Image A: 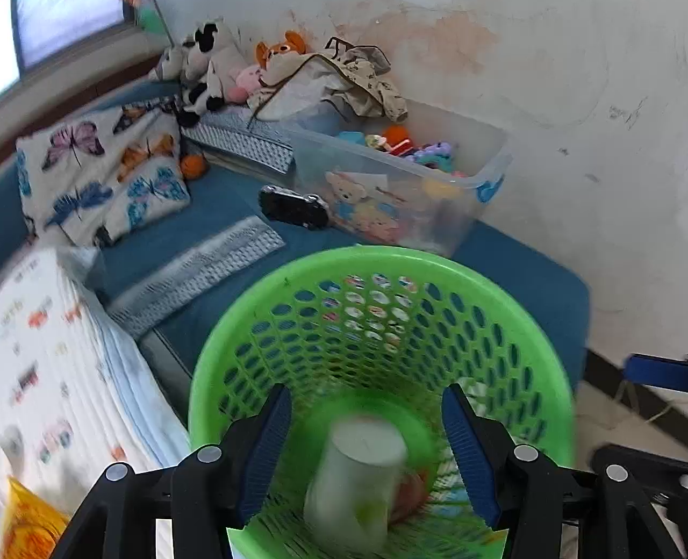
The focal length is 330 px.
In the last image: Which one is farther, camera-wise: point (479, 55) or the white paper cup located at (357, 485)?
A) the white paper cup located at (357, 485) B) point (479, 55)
B
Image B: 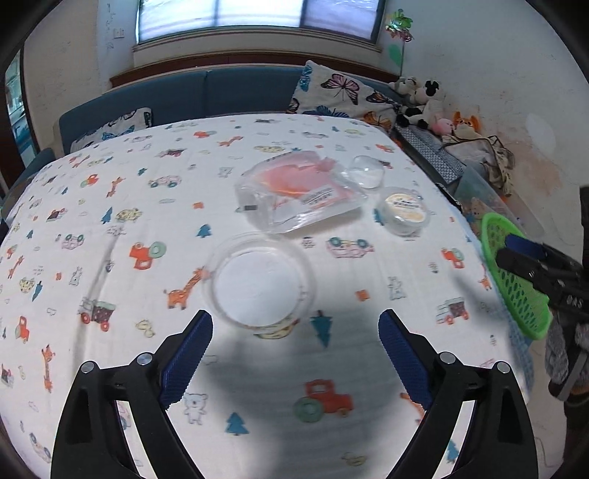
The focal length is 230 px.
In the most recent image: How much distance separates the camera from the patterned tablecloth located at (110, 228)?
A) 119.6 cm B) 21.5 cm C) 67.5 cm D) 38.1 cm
B
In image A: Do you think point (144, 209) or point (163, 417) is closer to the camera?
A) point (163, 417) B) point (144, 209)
A
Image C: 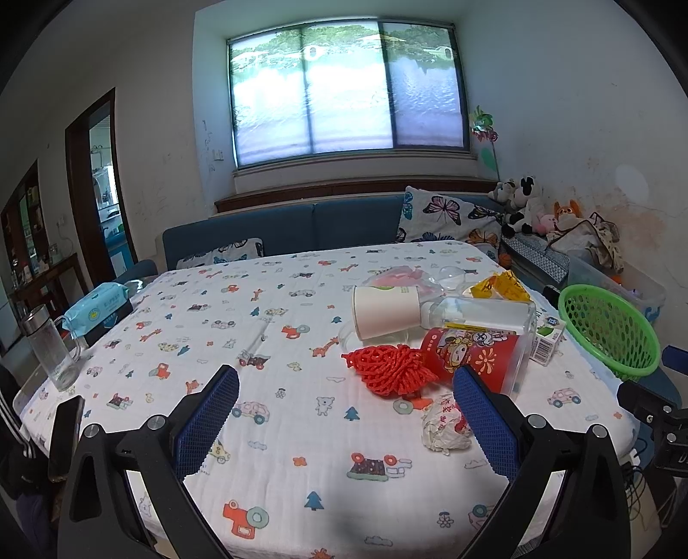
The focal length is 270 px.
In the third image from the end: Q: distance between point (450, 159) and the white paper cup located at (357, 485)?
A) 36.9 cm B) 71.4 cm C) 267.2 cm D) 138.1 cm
B
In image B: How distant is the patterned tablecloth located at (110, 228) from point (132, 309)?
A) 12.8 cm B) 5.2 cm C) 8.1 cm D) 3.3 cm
A
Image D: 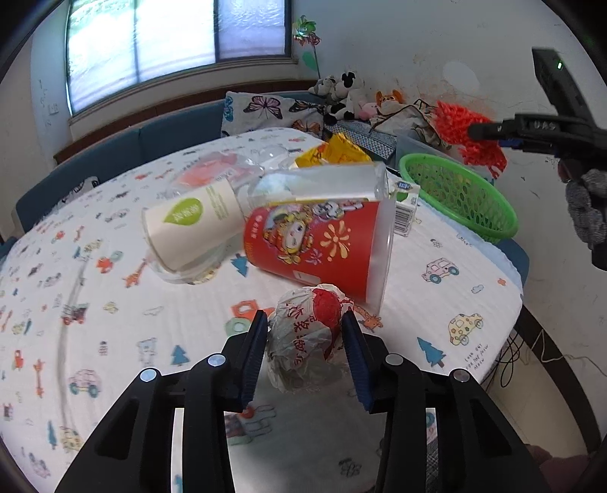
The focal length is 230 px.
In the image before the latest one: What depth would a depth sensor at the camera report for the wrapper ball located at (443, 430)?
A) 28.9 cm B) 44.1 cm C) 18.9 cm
C
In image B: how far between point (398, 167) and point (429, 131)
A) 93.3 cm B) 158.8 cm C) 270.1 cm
A
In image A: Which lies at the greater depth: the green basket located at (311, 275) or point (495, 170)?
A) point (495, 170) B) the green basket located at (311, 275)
A
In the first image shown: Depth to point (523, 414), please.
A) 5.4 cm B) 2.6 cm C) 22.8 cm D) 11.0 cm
C
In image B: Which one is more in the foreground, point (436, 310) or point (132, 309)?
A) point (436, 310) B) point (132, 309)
B
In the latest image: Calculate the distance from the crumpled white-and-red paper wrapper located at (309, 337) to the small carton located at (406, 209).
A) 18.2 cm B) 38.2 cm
A
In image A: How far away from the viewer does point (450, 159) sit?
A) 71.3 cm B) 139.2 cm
A
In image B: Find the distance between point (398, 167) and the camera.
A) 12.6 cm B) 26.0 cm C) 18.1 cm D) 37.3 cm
D
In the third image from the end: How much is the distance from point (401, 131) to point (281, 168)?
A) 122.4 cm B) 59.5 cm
A
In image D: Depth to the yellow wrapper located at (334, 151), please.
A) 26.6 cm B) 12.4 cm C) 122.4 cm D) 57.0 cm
A
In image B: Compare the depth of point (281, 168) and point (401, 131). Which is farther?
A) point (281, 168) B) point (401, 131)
B
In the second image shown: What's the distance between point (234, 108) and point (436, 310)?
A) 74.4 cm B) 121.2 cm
B
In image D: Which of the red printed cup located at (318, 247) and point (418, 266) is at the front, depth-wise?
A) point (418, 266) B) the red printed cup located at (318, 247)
B
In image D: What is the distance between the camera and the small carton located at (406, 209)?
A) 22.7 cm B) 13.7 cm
A
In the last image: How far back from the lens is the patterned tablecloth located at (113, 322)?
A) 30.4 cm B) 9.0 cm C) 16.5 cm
C
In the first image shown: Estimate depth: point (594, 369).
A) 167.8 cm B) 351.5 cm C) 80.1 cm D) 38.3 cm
C
